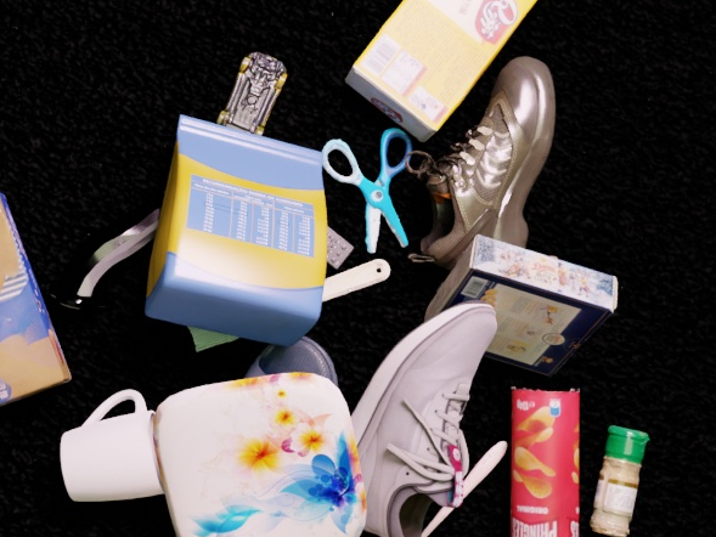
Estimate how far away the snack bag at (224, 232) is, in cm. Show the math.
Edge pixels: (265, 137), (224, 334)
Real span parallel to the image plane ≈ 19.5 cm
Span in pixels = √((265 − 224)² + (334 − 137)²) = 201 px
Focal length ≈ 1120 px
Depth = focal length × real span / span in pixels = 1120 × 19.5 / 201 = 108.7 cm
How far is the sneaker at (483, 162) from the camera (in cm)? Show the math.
Edge pixels: (502, 69), (453, 265)
Real span parallel to the image plane ≈ 20.4 cm
Span in pixels = √((502 − 453)² + (265 − 69)²) = 202 px
Depth = focal length × real span / span in pixels = 1120 × 20.4 / 202 = 113.1 cm
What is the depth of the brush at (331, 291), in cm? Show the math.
Edge pixels: (193, 341), (389, 267)
Real span parallel to the image plane ≈ 21.5 cm
Span in pixels = √((389 − 193)² + (341 − 267)²) = 210 px
Depth = focal length × real span / span in pixels = 1120 × 21.5 / 210 = 114.7 cm
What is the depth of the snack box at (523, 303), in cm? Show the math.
Edge pixels: (445, 278), (597, 328)
Real span parallel to the image plane ≈ 15.7 cm
Span in pixels = √((597 − 445)² + (328 − 278)²) = 160 px
Depth = focal length × real span / span in pixels = 1120 × 15.7 / 160 = 109.9 cm
